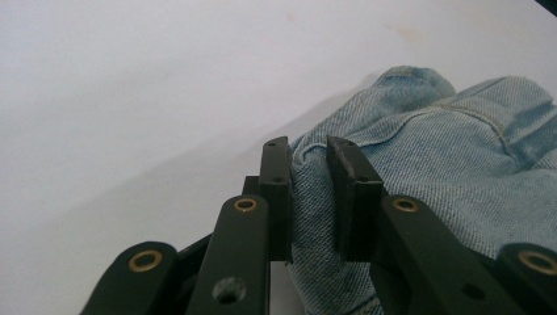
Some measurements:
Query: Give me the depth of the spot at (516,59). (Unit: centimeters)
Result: Approximately 27.0 centimeters.
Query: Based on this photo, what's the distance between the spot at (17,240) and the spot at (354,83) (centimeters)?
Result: Approximately 19.4 centimeters.
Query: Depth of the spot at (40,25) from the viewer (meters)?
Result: Approximately 0.153 meters.
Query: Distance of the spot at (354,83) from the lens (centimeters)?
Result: Approximately 19.6 centimeters.
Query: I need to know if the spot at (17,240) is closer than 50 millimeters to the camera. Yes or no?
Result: No.
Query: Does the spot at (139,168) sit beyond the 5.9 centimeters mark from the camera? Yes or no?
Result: Yes.
